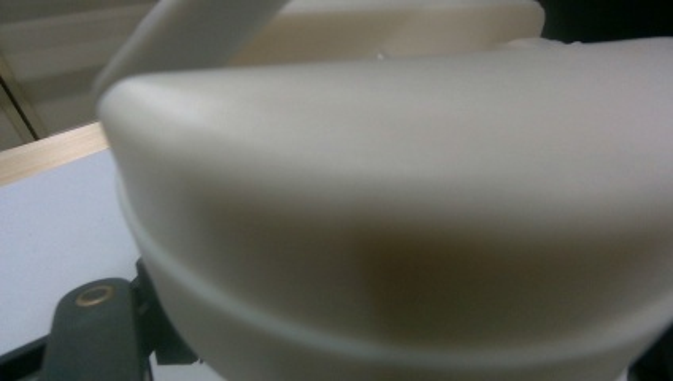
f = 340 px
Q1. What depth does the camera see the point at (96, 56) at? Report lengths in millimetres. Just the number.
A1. 1137

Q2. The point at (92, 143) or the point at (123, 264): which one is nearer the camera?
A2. point at (123, 264)

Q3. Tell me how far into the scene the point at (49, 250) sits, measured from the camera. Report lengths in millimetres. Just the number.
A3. 164

